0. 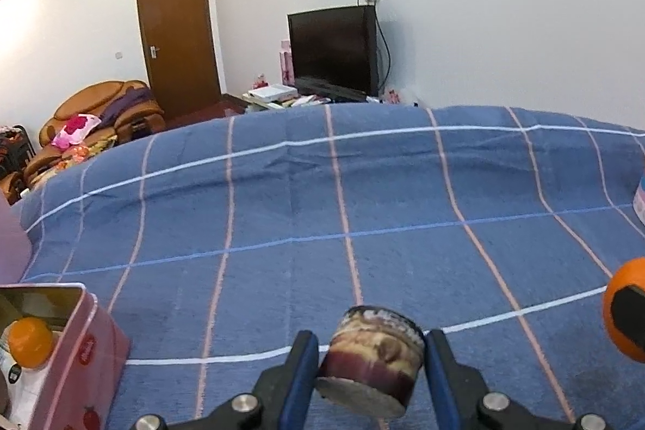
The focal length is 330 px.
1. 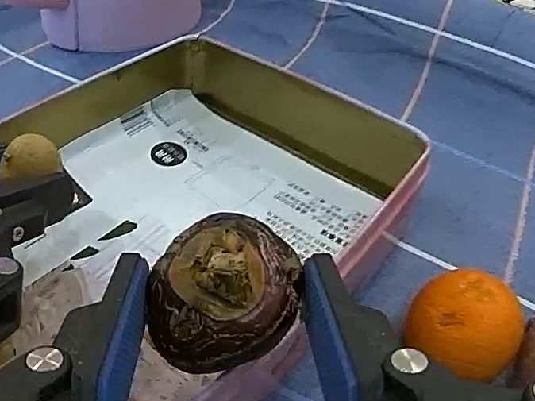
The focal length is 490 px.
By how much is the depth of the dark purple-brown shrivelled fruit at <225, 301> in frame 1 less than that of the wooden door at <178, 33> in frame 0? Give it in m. 2.632 m.
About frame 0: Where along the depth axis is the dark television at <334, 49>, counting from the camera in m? 1.406 m.
